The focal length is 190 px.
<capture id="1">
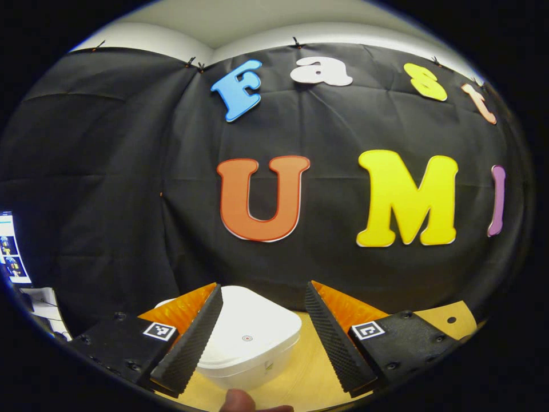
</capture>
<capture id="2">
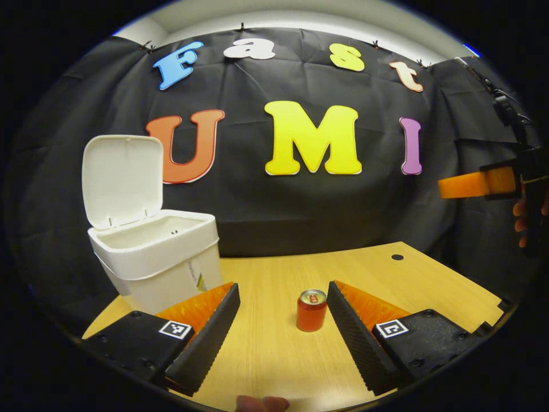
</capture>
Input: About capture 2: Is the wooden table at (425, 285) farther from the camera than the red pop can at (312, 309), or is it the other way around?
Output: the wooden table
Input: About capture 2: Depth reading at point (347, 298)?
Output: 10.4 cm
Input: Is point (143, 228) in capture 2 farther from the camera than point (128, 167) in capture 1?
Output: no
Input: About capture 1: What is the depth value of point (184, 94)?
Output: 67.6 cm
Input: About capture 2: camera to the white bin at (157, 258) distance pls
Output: 18.8 cm
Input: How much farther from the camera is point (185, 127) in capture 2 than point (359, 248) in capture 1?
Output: 8.6 cm
